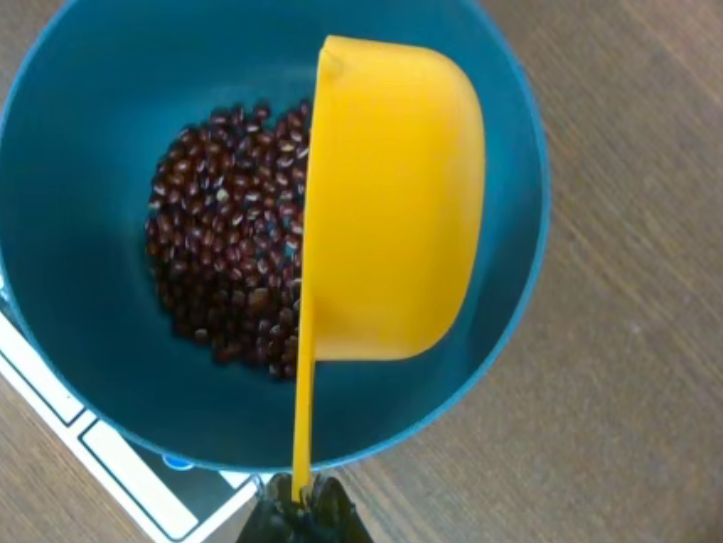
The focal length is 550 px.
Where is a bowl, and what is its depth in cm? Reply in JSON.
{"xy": [135, 64], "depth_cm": 19.6}
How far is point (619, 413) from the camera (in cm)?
26.2
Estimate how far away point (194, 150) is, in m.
0.225
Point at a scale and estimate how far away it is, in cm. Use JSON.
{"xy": [179, 498], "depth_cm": 24.8}
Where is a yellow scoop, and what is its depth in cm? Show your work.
Pixel: (396, 137)
Opposite edges: (302, 267), (469, 279)
Apparent size = sqrt((469 - 302)^2 + (279 - 267)^2) = 167 px
True size ≈ 3.3 cm
Depth = focal length * true size / apparent size = 550 * 3.3 / 167 = 10.9 cm
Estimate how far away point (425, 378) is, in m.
0.183
